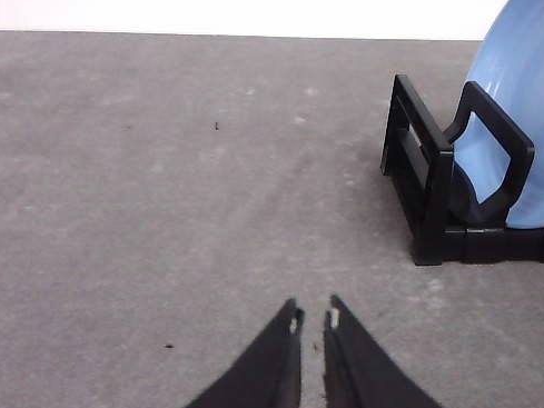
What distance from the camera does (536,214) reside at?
0.290m

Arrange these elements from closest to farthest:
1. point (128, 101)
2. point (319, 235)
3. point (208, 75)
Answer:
point (319, 235) → point (128, 101) → point (208, 75)

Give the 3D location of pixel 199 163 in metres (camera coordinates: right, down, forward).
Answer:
(-0.057, -0.032, 0.408)

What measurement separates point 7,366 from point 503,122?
0.299 meters

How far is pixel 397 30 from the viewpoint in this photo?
695mm

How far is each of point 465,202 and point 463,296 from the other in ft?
0.212

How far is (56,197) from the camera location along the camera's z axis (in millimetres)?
369

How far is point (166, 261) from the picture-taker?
311 millimetres

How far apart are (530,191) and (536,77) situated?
9.4cm

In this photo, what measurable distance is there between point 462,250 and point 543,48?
0.166 meters

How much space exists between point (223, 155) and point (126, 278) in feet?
0.503

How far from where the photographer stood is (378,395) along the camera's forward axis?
8.2 cm

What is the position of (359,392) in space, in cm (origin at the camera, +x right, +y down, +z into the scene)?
(1.4, 3.1, 8.3)

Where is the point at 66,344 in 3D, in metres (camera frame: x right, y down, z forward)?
(-0.101, 0.069, 0.261)

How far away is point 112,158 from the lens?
41.6cm

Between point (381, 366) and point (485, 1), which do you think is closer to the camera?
point (381, 366)

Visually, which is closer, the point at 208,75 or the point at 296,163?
the point at 296,163

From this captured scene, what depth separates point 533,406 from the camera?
0.227 metres

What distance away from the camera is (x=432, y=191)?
0.923 feet

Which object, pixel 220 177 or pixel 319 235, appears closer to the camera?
pixel 319 235

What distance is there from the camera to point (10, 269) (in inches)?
12.09

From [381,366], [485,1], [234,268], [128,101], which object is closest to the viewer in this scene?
[381,366]

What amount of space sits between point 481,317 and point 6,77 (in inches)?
20.77
